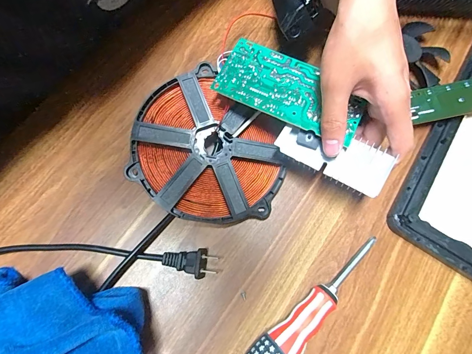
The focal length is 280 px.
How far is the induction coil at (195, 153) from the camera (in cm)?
29.3
